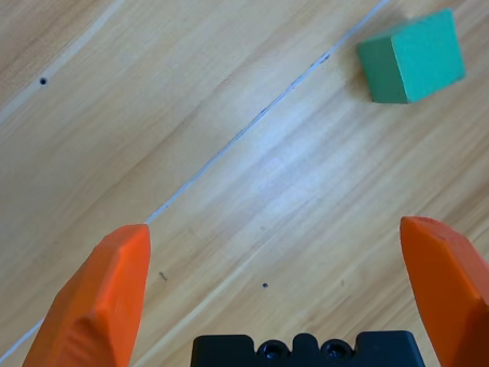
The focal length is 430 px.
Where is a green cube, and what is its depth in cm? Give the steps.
Location: (409, 61)
Endpoints: (402, 24), (426, 96)
Apparent size = sqrt((426 - 402)**2 + (96 - 24)**2) = 76 px
Physical size ~ 4.2 cm
Distance from the camera = focal length * physical size / apparent size = 430 * 4.2 / 76 = 23.8 cm
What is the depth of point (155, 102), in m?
0.248
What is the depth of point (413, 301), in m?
0.330
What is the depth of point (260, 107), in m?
0.263
